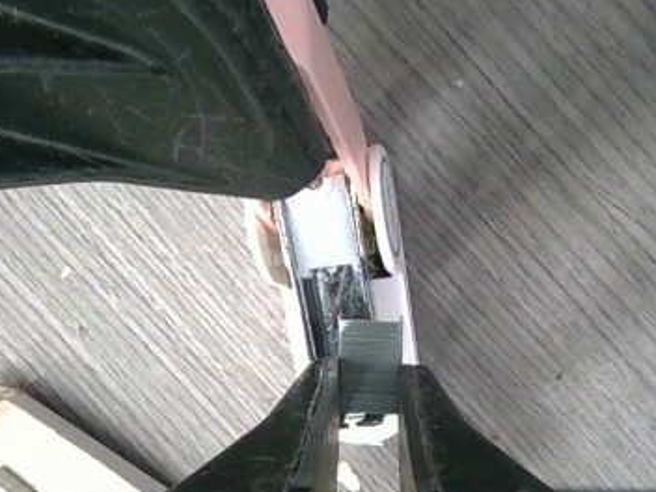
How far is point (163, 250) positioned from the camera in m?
0.176

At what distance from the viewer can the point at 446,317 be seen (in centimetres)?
16.5

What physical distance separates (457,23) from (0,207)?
0.116m

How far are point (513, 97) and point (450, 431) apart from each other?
8.2 cm

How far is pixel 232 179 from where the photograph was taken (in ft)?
0.336

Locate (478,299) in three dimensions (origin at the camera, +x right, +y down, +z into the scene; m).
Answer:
(0.034, 0.012, 0.163)

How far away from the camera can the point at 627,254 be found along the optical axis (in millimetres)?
155

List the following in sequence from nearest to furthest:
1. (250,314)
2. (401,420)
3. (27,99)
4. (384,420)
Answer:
(27,99) < (401,420) < (384,420) < (250,314)

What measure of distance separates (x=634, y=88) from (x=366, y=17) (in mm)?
58

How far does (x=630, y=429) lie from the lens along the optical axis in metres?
0.160

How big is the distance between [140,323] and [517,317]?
90 mm

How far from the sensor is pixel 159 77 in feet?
0.258

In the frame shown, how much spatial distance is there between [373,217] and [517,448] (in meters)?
0.068

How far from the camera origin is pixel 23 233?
18.2cm

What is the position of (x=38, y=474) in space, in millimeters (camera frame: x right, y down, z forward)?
(-73, 58, 187)

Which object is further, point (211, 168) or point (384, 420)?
point (384, 420)

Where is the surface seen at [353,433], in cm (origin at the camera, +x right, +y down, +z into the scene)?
(0.5, 4.0, 15.3)

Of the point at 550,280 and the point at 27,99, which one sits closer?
the point at 27,99

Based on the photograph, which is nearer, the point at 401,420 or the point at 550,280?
the point at 401,420

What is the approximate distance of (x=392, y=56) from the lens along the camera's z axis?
0.520ft

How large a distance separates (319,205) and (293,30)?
0.043 m

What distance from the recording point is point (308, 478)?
86mm

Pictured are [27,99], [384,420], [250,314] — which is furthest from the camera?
[250,314]
